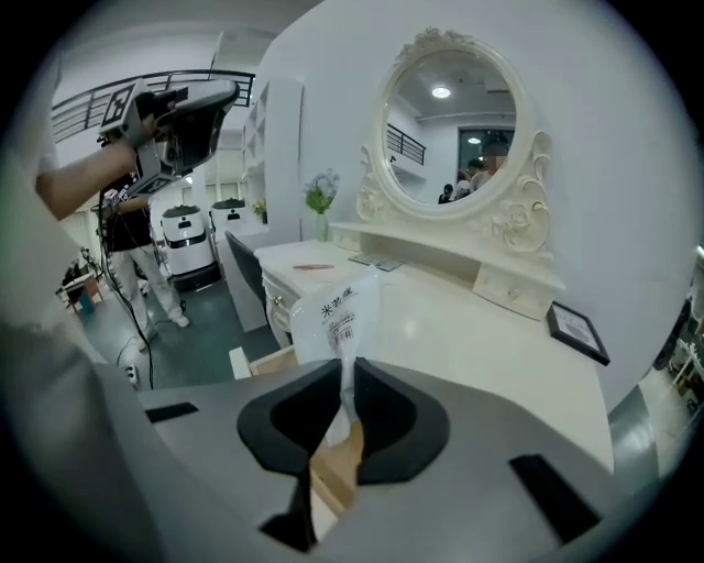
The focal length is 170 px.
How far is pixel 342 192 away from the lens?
30.45 inches

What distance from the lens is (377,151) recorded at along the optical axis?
20.95 inches

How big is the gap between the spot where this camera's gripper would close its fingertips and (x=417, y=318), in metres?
0.184

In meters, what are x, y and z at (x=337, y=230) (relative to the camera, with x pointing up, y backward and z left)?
(0.189, -0.640, 0.064)

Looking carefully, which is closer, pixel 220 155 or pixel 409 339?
pixel 409 339

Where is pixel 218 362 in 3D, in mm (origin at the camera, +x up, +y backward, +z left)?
(-582, -886, 931)

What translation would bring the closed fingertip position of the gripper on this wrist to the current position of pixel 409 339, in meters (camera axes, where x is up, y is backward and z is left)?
(-0.030, -0.105, -0.084)

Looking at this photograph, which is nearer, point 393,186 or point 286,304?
point 286,304

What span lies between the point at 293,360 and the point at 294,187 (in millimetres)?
1175

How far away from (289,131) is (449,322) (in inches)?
54.70

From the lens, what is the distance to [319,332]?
0.119 m

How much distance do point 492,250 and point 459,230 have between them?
0.353 ft

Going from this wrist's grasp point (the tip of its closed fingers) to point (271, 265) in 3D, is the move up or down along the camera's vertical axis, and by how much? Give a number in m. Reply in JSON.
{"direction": "up", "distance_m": 0.089}

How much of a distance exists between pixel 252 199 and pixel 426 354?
1841 mm

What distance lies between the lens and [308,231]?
1161 mm

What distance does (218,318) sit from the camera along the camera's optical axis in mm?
1280

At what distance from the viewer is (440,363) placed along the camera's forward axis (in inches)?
6.79

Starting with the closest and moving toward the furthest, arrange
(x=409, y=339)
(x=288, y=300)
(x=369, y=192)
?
1. (x=409, y=339)
2. (x=288, y=300)
3. (x=369, y=192)

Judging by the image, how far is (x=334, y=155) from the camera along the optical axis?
74.2 cm

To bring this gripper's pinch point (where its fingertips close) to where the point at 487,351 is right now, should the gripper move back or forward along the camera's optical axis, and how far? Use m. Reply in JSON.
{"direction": "forward", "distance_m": 0.076}

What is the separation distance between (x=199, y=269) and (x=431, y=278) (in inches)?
100.86

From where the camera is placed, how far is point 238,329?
119.2 centimetres

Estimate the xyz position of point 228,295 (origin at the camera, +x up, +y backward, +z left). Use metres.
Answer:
(-0.197, -1.639, 1.434)

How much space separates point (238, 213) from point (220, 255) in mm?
1440

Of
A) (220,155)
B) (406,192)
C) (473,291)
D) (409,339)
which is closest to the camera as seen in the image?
(409,339)

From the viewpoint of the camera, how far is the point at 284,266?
43.5 centimetres

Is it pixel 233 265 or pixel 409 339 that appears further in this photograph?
pixel 233 265
